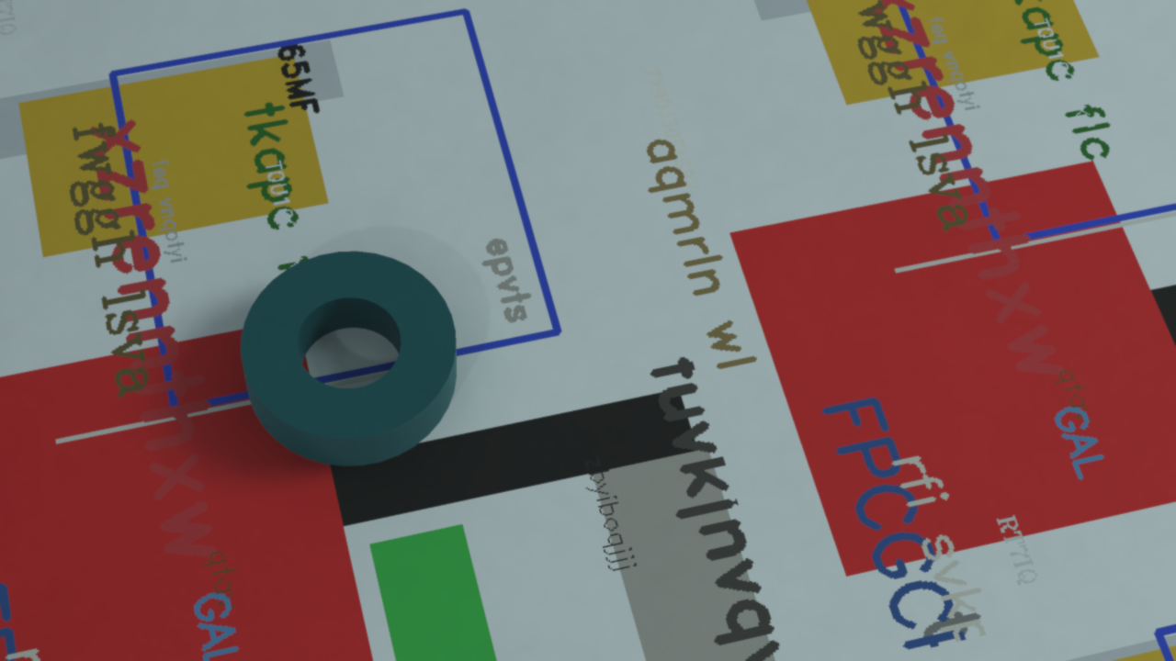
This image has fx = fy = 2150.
1. What depth would a depth sensor at the camera report for the point at 28,438?
1: 45in
2: 26in
2
2. What's the length of the vector from the point at 886,535 to the point at 292,364?
1: 4in
2: 7in
2
3. In three-dimensional space, how far apart are the point at 300,441 and the point at 914,255?
1: 2in
2: 16in
3: 4in
4: 8in
4
4. How far would I have to move to get from the point at 672,117 to the point at 28,438 in a straight line?
1: 9in
2: 3in
3: 5in
1
5. Depth reading at the point at 914,255?
1: 14in
2: 28in
2
6. Is the point at 300,441 less than 40in away from where the picture was taken?
1: No
2: Yes
2
7. What's the z-distance of the point at 886,535 from the camera?
1: 15in
2: 26in
2
